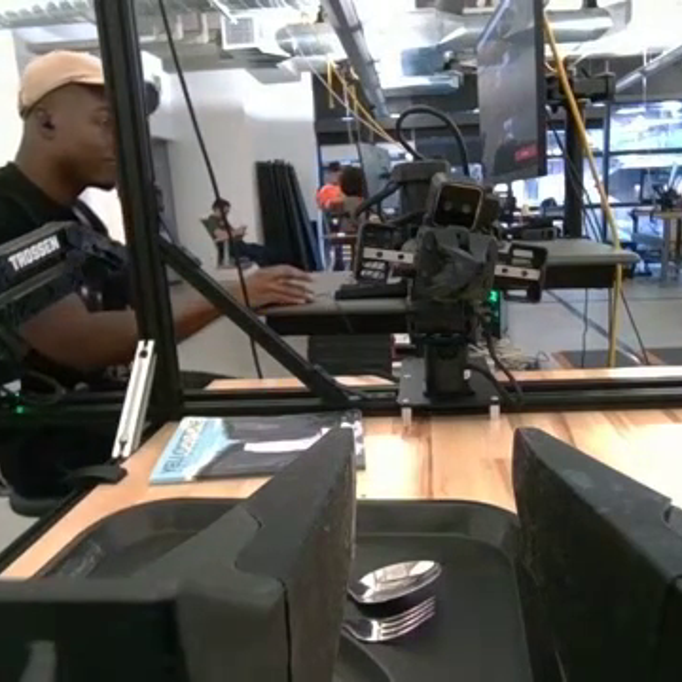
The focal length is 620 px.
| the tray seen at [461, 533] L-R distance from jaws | right by 50 millimetres |
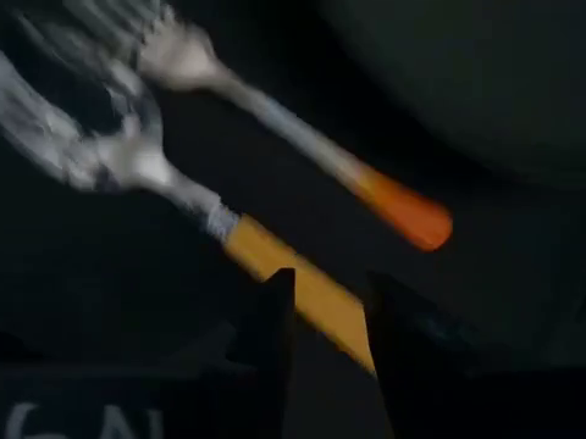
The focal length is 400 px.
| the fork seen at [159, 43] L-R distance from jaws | left by 61 millimetres |
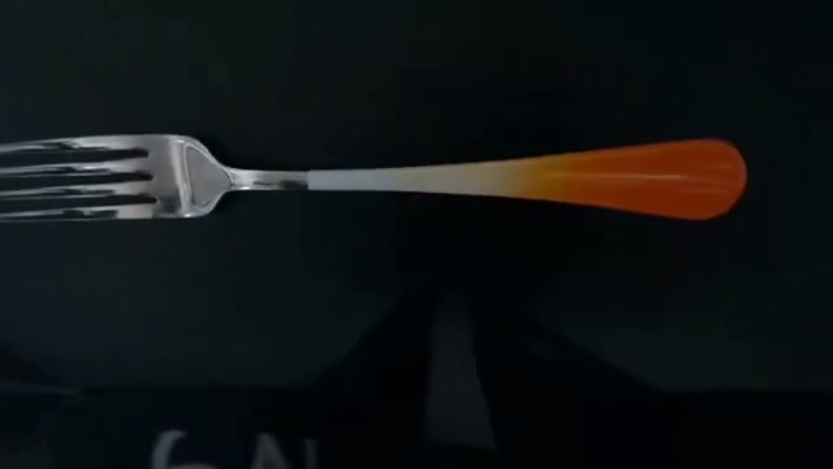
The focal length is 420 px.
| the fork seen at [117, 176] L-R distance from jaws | left by 86 millimetres |
